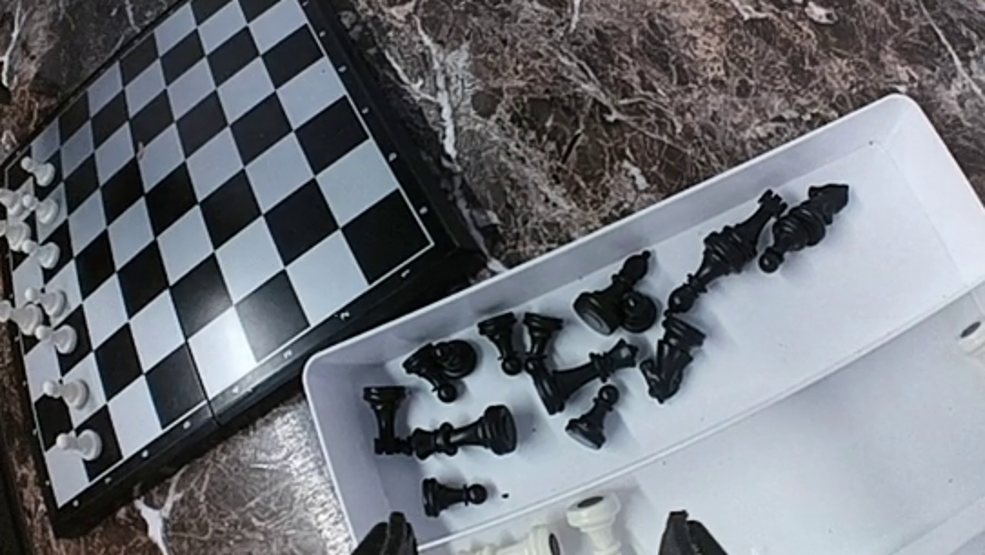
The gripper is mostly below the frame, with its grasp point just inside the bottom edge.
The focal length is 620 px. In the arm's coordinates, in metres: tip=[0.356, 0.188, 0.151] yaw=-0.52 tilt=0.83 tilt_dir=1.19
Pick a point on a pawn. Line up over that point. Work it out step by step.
Pawn: at (586, 430)
Where the gripper would land: (592, 506)
Offset right in the image ~ -0.002 m
Offset up in the image ~ 0.028 m
Image right, in the arm's axes = (cos(yaw), sin(yaw)) = (cos(-0.52), sin(-0.52)) = (0.868, -0.497)
Image up, in the arm's axes = (-sin(yaw), cos(yaw)) = (0.497, 0.868)
Move = offset right * image right + offset up * image up = -0.002 * (0.868, -0.497) + 0.028 * (0.497, 0.868) = (0.012, 0.025) m
New position = tip + move = (0.356, 0.188) + (0.012, 0.025) = (0.368, 0.213) m
Distance to move = sqrt(0.012**2 + 0.025**2) = 0.028 m
Lined up before moving (within 0.02 m)? 0.028 >= 0.02, so no
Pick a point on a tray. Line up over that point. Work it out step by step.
Tray: at (922, 512)
Where the gripper would land: (592, 506)
Offset right in the image ~ 0.129 m
Offset up in the image ~ -0.015 m
Image right, in the arm's axes = (cos(yaw), sin(yaw)) = (cos(-0.52), sin(-0.52)) = (0.868, -0.497)
Image up, in the arm's axes = (-sin(yaw), cos(yaw)) = (0.497, 0.868)
Move = offset right * image right + offset up * image up = 0.129 * (0.868, -0.497) + (-0.015) * (0.497, 0.868) = (0.105, -0.077) m
New position = tip + move = (0.356, 0.188) + (0.105, -0.077) = (0.461, 0.111) m
Distance to move = sqrt(0.105**2 + (-0.077)**2) = 0.130 m
Lined up before moving (within 0.02 m)? 0.130 >= 0.02, so no
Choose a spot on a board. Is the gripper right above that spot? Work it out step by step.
Board: at (251, 215)
Where the gripper would land: (592, 506)
Offset right in the image ~ -0.158 m
Offset up in the image ~ 0.124 m
Image right, in the arm's axes = (cos(yaw), sin(yaw)) = (cos(-0.52), sin(-0.52)) = (0.868, -0.497)
Image up, in the arm's axes = (-sin(yaw), cos(yaw)) = (0.497, 0.868)
Move = offset right * image right + offset up * image up = -0.158 * (0.868, -0.497) + 0.124 * (0.497, 0.868) = (-0.076, 0.186) m
New position = tip + move = (0.356, 0.188) + (-0.076, 0.186) = (0.280, 0.374) m
Distance to move = sqrt((-0.076)**2 + 0.186**2) = 0.201 m
Lined up (within 0.02 m)? 0.201 >= 0.02, so no
